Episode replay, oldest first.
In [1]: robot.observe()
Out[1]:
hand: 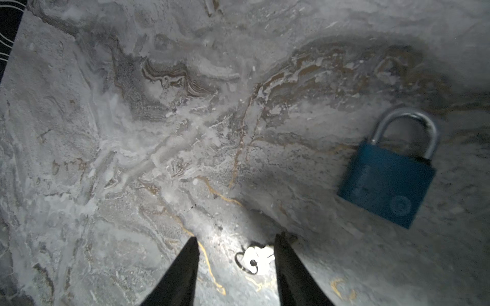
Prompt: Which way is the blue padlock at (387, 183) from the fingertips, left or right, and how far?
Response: right 8.6 centimetres

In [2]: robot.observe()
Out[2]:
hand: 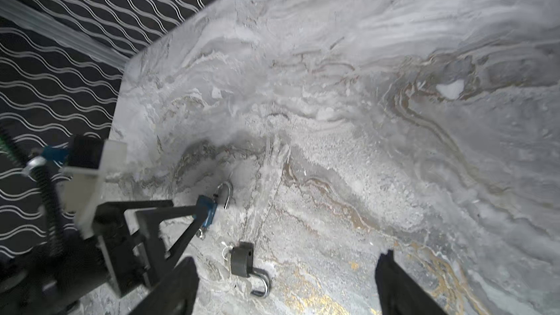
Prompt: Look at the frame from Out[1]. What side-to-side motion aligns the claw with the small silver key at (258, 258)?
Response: right 1.8 centimetres

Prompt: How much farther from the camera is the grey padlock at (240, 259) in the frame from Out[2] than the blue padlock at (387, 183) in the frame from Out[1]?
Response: 19.2 centimetres

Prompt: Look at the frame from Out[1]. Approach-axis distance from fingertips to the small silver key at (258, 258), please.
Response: approx. 1.7 centimetres

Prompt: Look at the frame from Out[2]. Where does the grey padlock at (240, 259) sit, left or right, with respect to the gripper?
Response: left

